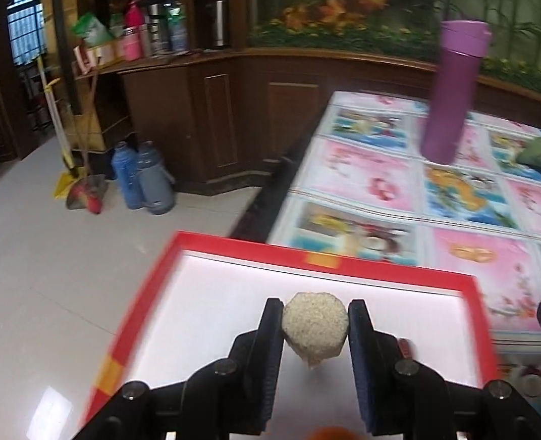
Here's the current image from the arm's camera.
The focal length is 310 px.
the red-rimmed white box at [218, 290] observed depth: 9.8 inches
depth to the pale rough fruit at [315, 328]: 4.3 inches
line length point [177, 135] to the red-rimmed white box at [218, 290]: 54.4 inches
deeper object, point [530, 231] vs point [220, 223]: point [220, 223]
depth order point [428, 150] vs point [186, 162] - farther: point [186, 162]
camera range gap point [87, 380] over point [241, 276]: 25.6 inches
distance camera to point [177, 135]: 58.0 inches
